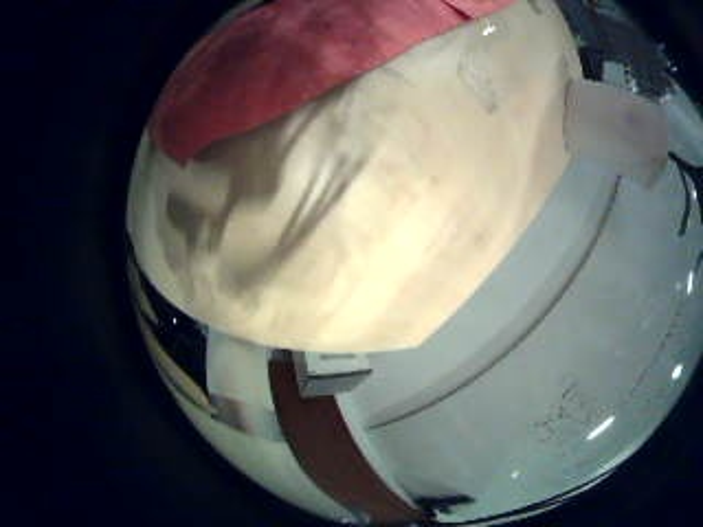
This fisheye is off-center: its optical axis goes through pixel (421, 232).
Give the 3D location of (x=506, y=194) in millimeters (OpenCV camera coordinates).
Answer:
(113, -50, 202)

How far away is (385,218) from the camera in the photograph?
13.0cm

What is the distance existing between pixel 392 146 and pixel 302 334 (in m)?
0.216

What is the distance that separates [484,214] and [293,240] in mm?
198

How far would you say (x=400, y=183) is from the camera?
0.121 meters

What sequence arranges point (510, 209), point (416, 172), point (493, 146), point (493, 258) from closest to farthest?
1. point (416, 172)
2. point (493, 146)
3. point (510, 209)
4. point (493, 258)

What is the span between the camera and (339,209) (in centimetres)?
10.7

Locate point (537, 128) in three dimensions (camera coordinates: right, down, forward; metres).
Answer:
(0.157, -0.141, 0.170)

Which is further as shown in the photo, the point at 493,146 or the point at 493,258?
the point at 493,258

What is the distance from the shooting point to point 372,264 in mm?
146

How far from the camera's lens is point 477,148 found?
14.0cm

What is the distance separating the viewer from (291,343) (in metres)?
0.140

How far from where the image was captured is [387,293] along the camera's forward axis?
178 millimetres

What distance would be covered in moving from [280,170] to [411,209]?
0.330ft

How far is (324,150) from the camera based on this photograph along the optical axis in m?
0.083

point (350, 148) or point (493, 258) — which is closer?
point (350, 148)

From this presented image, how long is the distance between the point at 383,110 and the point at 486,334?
829 mm

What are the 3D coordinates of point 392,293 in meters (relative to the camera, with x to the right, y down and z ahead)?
(-0.034, 0.071, 0.182)

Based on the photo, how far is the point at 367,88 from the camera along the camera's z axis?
7.6 cm

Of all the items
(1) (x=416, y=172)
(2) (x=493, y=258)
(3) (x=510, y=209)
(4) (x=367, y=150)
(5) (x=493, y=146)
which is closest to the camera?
(4) (x=367, y=150)

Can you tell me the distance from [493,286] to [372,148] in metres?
0.774

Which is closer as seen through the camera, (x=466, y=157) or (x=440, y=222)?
(x=466, y=157)

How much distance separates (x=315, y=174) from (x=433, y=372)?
3.167 feet
